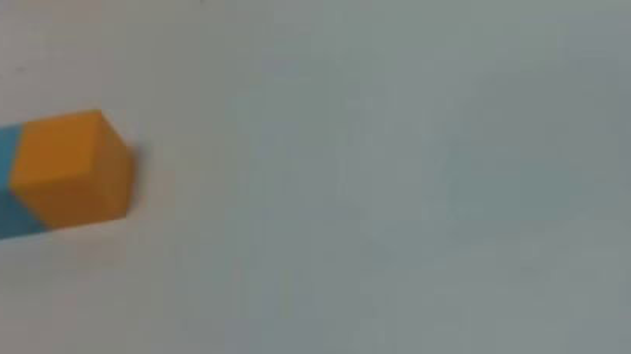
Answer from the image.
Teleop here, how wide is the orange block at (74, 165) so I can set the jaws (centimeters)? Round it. 5 cm
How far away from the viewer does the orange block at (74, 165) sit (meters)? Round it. 0.38 m
